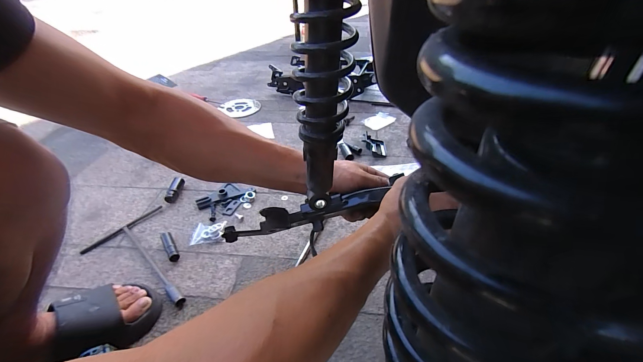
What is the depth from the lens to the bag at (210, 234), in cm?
65.3
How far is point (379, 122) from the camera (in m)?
1.066
